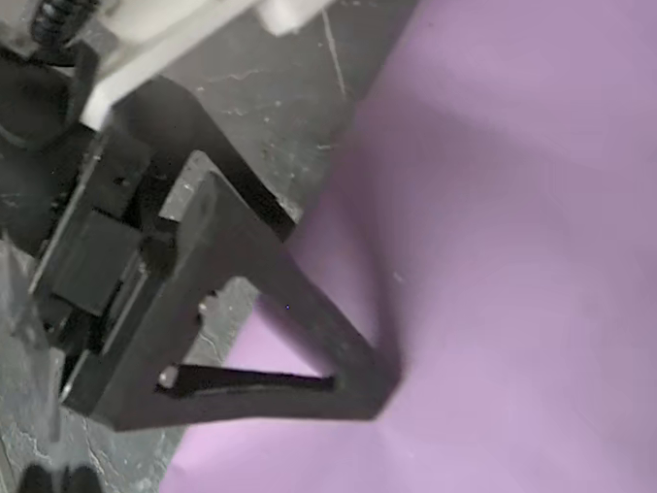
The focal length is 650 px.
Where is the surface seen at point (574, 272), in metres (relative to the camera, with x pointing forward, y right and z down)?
(0.189, 0.052, 0.003)

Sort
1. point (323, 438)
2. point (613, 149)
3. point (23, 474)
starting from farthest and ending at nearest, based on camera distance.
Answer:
point (23, 474), point (323, 438), point (613, 149)

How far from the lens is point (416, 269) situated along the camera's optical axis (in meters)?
0.21

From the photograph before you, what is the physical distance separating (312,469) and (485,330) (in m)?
0.06

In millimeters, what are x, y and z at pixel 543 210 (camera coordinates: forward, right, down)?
(196, 49, -10)

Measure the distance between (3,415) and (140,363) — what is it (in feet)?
1.05

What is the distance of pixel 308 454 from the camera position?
0.21 m

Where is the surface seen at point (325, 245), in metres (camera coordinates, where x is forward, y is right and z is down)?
(0.226, -0.002, -0.001)

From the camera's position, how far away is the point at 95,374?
0.16 meters

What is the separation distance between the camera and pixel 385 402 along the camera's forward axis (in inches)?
8.11

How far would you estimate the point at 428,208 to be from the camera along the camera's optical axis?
21.2 centimetres

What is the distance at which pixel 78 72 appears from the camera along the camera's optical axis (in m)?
0.18

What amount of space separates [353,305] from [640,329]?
0.07 metres

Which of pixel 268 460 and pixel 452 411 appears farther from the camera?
pixel 268 460

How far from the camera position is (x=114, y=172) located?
0.16m

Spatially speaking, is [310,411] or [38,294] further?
[310,411]

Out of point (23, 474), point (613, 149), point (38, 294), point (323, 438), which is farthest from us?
point (23, 474)

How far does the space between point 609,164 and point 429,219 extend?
0.04 metres

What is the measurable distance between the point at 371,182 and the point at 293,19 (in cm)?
5.8

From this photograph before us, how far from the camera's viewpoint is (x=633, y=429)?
17.8 cm

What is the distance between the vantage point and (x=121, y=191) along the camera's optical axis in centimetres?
16.3

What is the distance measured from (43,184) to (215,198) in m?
0.06

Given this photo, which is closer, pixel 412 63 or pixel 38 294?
pixel 38 294
